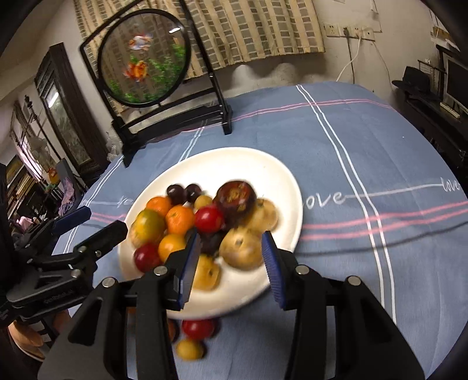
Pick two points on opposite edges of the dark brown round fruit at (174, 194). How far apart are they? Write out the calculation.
Actual span ≈ 2.4 cm
Edges: (167, 196), (185, 193)
Span in pixels = sqrt((185 - 167)^2 + (196 - 193)^2) = 18 px
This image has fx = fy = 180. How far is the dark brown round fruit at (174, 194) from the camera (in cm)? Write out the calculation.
Distance from the camera = focal length * actual span / span in pixels = 180 * 2.4 / 18 = 24.0 cm
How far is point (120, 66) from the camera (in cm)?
33.8
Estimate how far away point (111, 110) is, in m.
0.434
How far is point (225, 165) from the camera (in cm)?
28.7
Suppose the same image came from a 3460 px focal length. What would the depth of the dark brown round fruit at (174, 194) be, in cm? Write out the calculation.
Distance from the camera = focal length * actual span / span in pixels = 3460 * 2.4 / 18 = 461.3 cm
